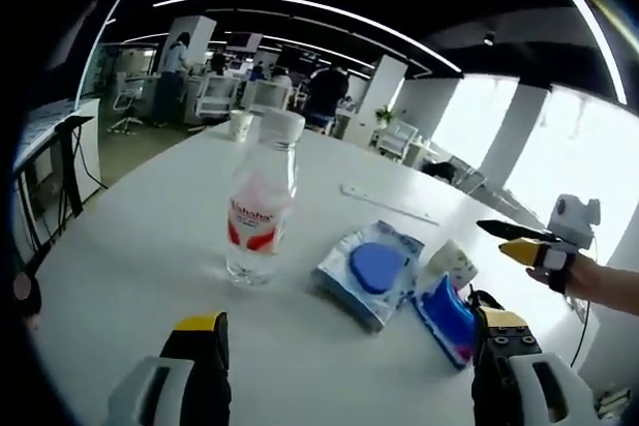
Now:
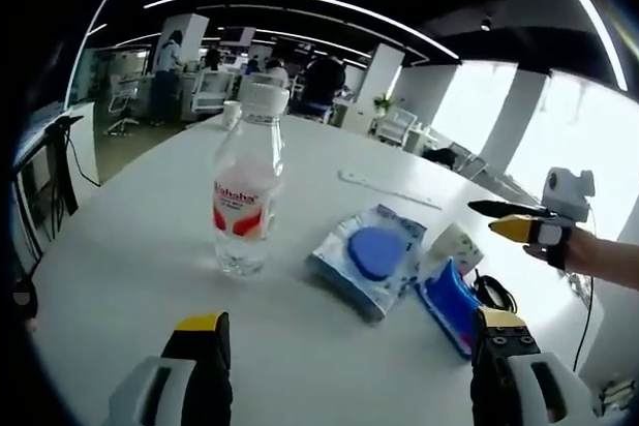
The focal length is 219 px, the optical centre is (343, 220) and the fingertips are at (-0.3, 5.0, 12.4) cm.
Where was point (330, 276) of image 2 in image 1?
[334, 289]
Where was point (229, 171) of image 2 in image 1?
[245, 190]
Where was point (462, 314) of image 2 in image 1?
[457, 328]
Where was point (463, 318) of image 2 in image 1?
[458, 332]
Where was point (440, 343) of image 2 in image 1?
[435, 355]
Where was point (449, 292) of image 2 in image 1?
[444, 306]
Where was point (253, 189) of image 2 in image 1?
[268, 209]
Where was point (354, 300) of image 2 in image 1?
[355, 311]
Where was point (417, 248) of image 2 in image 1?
[414, 263]
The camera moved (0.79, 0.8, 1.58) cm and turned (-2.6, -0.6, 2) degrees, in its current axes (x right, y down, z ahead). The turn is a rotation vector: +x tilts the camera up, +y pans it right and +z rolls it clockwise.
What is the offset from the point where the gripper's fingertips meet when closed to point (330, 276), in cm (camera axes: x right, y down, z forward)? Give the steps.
In image 1: (334, 289)
Lens distortion: small
With the camera's turn undone = (334, 289) rotated by (2.6, 0.6, -2) degrees = (339, 278)
Disparity in x = 339 - 330 = 9 px, too small to triangulate
Estimated depth ≈ 22.2 cm
Right of the camera = (x - centre x) * depth / focal length = (330 - 343) * 22.2 / 219 = -1.3 cm
Down from the camera = (y - centre y) * depth / focal length = (276 - 220) * 22.2 / 219 = 5.7 cm
Offset = (right, down, depth) - fingertips = (-1.3, 5.7, 22.2) - (-0.3, 5.0, 12.4) = (-1.0, 0.7, 9.8) cm
Would closing now pinch that exact spot? no
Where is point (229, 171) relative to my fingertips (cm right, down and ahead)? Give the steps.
In image 1: (245, 190)
Lens distortion: too large to triangulate
Estimated depth ≈ 13.3 cm
Right of the camera ≈ -7.9 cm
Down from the camera ≈ -3.4 cm
Offset = (right, down, depth) - fingertips = (-7.9, -3.4, 13.3) - (-0.3, 5.0, 12.4) = (-7.6, -8.4, 0.9) cm
Would closing now pinch that exact spot? no
